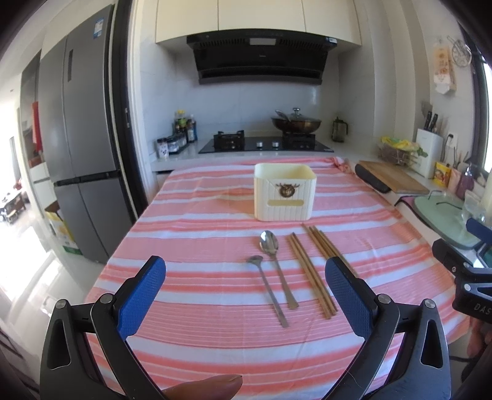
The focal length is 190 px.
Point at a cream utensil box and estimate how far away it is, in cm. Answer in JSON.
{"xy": [284, 188], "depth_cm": 45.6}
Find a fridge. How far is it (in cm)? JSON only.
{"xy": [94, 214], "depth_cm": 99.5}
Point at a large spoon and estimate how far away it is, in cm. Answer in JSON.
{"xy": [269, 243], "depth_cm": 41.0}
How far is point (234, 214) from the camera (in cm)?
54.3
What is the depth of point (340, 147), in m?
1.073
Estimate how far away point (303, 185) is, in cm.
45.2
